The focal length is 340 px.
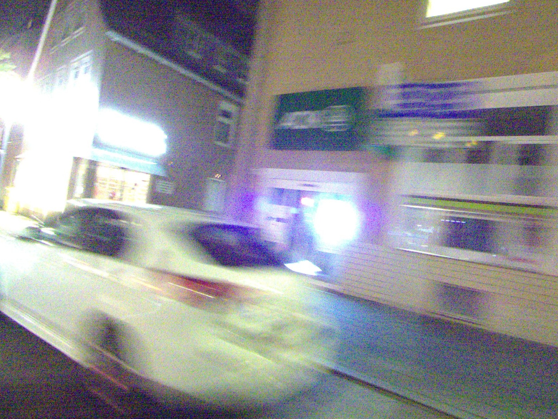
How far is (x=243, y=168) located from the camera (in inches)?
391

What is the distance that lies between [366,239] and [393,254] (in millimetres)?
694

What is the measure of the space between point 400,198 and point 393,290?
1.91 meters

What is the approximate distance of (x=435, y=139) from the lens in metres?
3.79

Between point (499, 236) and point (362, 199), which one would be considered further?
point (362, 199)

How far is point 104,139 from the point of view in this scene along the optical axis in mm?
12822

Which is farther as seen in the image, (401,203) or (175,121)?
(175,121)

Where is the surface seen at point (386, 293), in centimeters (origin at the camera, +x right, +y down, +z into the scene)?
(231, 172, 721)

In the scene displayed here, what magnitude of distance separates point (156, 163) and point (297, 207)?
6119 mm

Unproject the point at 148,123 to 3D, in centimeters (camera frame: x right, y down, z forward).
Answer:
(-511, -323, 1391)

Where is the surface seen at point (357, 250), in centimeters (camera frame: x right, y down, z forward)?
(180, 90, 772)

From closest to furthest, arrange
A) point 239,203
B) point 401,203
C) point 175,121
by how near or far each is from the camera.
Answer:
1. point 401,203
2. point 239,203
3. point 175,121

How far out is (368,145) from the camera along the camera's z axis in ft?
21.3

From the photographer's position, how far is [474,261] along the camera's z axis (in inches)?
248

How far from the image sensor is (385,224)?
292 inches

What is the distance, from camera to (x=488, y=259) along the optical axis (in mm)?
6332

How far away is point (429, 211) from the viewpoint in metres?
7.09

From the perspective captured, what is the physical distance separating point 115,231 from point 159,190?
11452 mm

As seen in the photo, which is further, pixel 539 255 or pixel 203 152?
pixel 203 152

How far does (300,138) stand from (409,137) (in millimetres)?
5084

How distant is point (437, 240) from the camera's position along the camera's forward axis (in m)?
6.93

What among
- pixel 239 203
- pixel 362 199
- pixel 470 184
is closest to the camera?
pixel 470 184

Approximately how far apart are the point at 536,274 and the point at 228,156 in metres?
13.6
